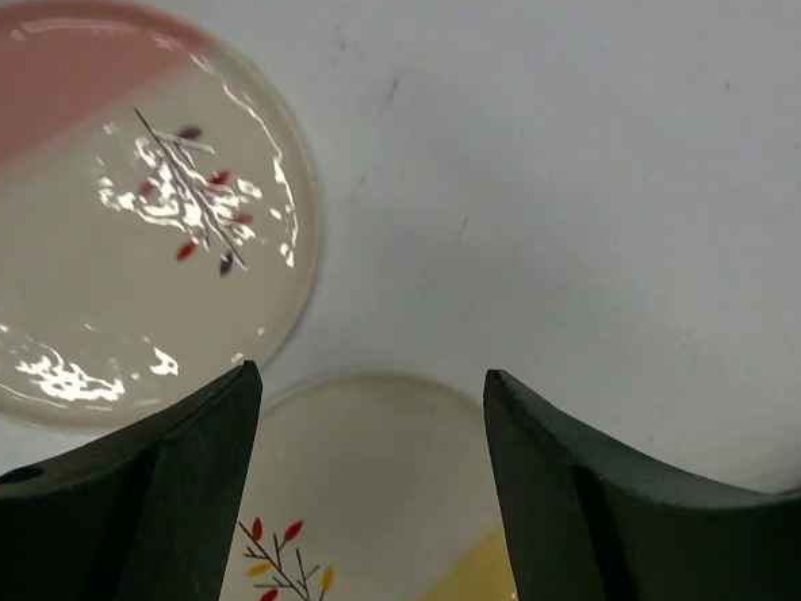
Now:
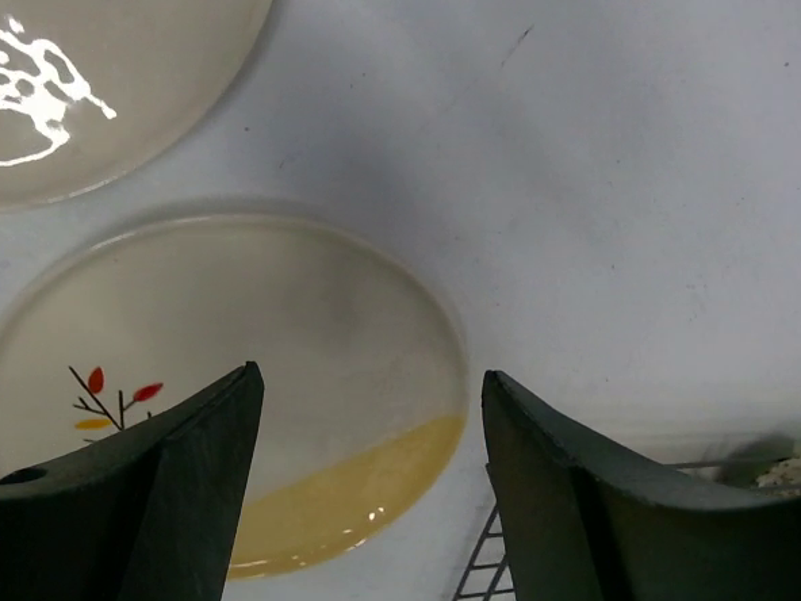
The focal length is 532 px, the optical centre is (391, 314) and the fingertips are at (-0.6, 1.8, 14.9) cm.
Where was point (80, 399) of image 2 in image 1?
[248, 549]
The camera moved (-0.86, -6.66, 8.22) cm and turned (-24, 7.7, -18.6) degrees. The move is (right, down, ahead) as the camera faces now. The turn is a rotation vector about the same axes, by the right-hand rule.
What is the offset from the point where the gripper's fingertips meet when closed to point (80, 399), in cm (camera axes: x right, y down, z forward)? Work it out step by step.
In image 1: (248, 549)
Lens distortion: small
With the camera's turn undone = (248, 549) rotated by (24, -7.7, 18.6) degrees = (150, 255)
Parallax in y = 255 - 399 = -144 px
Pixels from centre = 255 - 314 = -59 px
Depth = (focal length × move down - pixels from centre × move ahead) / parallax = (532 × (-6.66) - (-59) × 8.22) / (-144) = (-3543.12 - (-484.98)) / (-144) = -3058.14 / (-144) = 21.2 cm
Right of the camera ≈ -12.6 cm
Down from the camera ≈ 3.4 cm
From the fingertips = (right, down, depth) - fingertips = (-12.6, 3.4, 21.2) - (-0.6, 1.8, 14.9) = (-12.0, 1.6, 6.3) cm
If I closed now, would that point be between the fingertips? no
